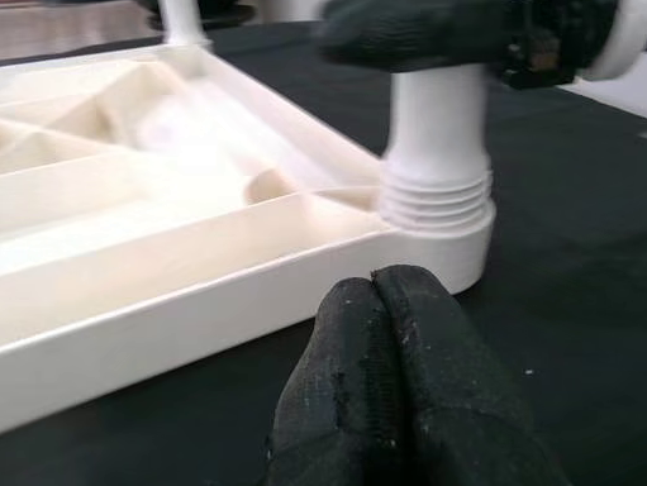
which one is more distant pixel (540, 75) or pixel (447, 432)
Of the two, pixel (540, 75) and pixel (447, 432), the farther is pixel (540, 75).
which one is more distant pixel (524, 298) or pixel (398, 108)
Of the two, pixel (524, 298) and pixel (398, 108), the farther is pixel (524, 298).
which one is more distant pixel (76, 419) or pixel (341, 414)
Of the two, pixel (76, 419) and pixel (341, 414), the farther is pixel (76, 419).
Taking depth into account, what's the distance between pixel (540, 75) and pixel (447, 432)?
From pixel (540, 75) to pixel (447, 432) it is 18 cm.
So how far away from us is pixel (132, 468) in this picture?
From the viewpoint of this photo, pixel (132, 468) is 20 cm away.
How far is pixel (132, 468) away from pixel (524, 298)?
As the crow flies, pixel (132, 468) to pixel (524, 298) is 20 cm.
